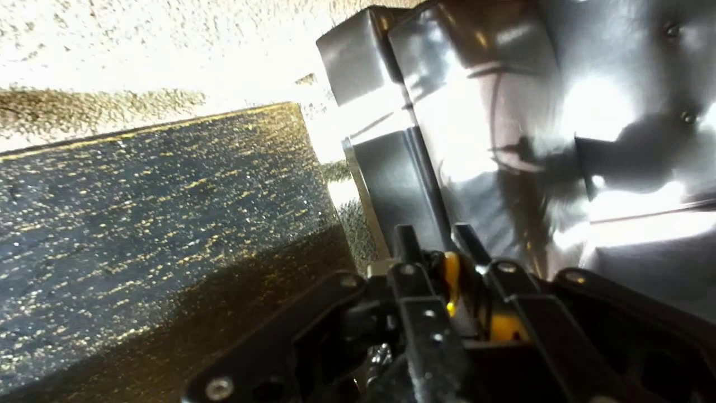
Between pixel (81, 291) and pixel (175, 23), what's closest to the camera? pixel (81, 291)
Between pixel (429, 224) and pixel (626, 233), what's closest to the camera? pixel (429, 224)
Between pixel (680, 114) and pixel (404, 182), what's closest to the camera? pixel (404, 182)
what depth is pixel (284, 319) at
In centimetres, please. Number only. 10.3
